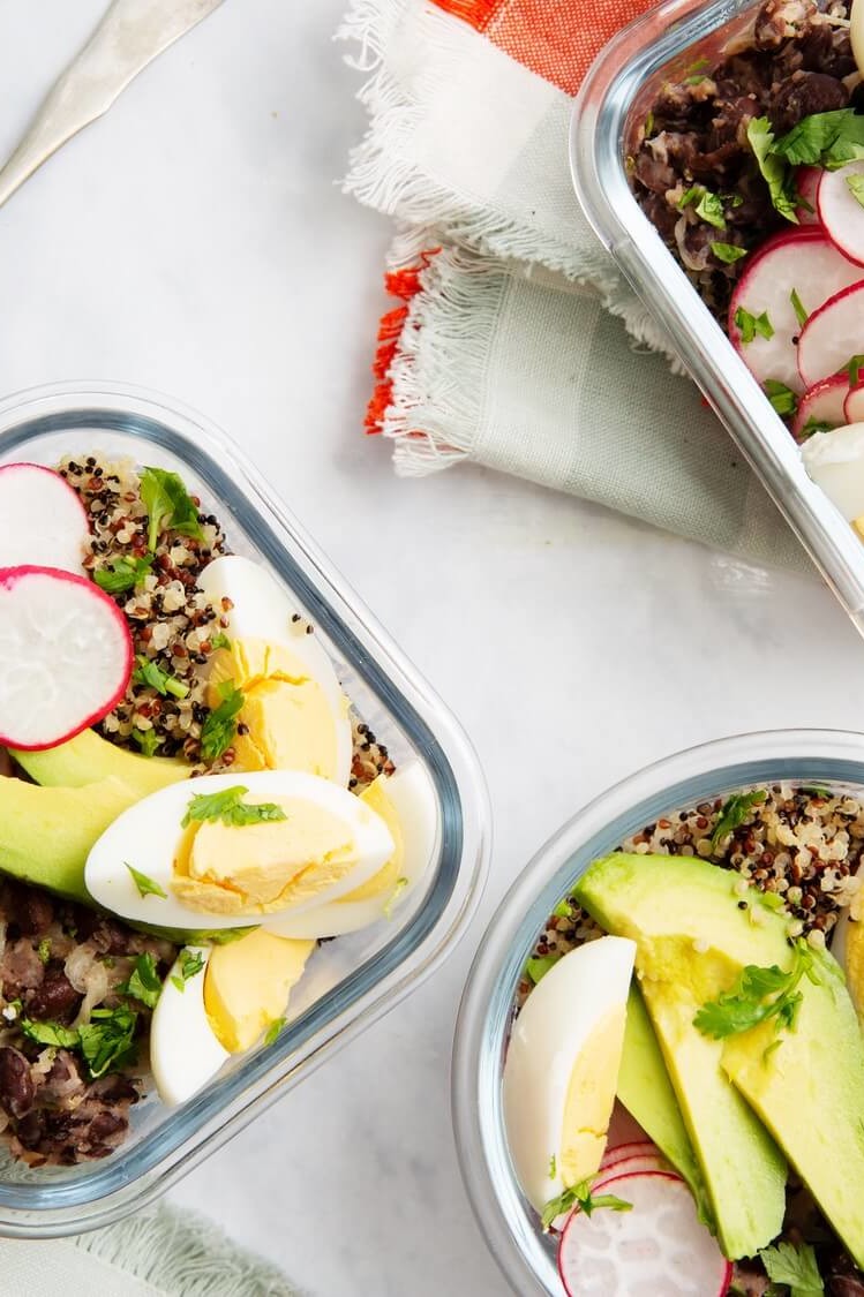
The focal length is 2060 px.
**Question:** Can you estimate how wide the hard-boiled egg quarter near [235, 853] actually is? Round it.
**Answer:** roughly 3 centimeters

**Question:** Can you estimate how wide the egg white near [165, 832] actually is? Round it.
**Answer:** roughly 3 centimeters

**Question:** Range to the sliced avocado near [673, 994]? Round it.
**Answer:** roughly 38 centimeters

**Question:** camera to the green herb garnish near [758, 998] distance pls
Round it.
**Answer:** roughly 38 centimeters

**Question:** Grasp planning: width of the sliced avocado near [673, 994]? Round it.
**Answer:** roughly 3 centimeters

